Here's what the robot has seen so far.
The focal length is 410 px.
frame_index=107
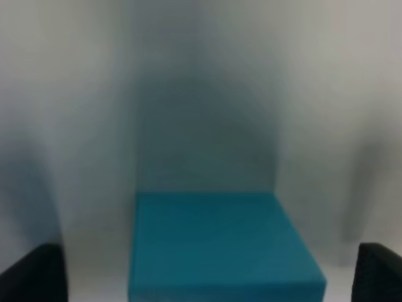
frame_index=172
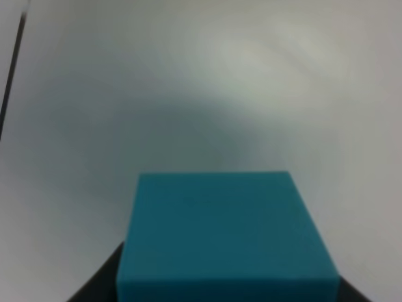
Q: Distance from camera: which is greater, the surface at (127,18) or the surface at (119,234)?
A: The surface at (119,234)
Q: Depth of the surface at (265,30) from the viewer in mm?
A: 171 millimeters
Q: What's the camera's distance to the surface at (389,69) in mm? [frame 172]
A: 177 millimeters
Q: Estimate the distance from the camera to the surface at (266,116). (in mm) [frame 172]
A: 180 millimeters
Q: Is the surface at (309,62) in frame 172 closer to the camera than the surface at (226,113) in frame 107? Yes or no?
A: No
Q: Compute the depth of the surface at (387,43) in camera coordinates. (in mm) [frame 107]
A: 108 millimeters
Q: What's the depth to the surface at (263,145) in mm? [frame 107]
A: 115 millimeters
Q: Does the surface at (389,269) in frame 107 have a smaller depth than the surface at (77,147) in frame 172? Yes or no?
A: Yes
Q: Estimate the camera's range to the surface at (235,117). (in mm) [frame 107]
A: 111 millimeters
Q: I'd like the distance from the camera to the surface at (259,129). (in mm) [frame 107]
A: 113 millimeters
